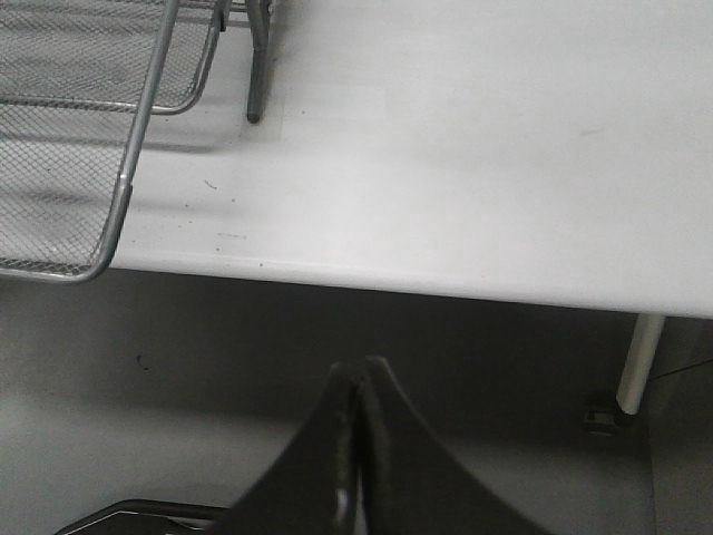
Point [416, 492] closer than 8.7 centimeters to the lens?
Yes
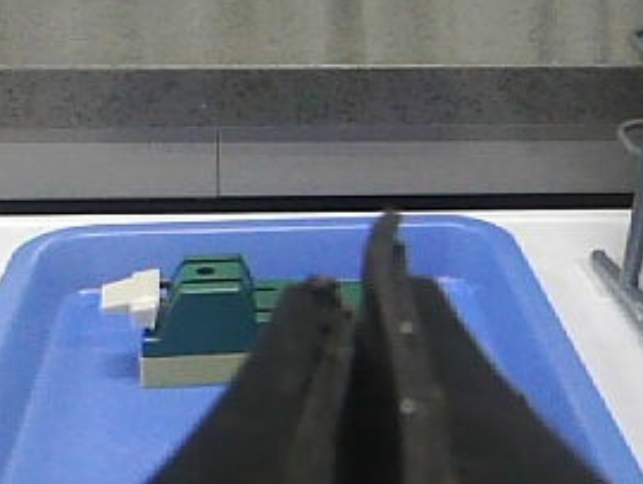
Point [310, 172] closer than 100 centimeters to the lens?
Yes
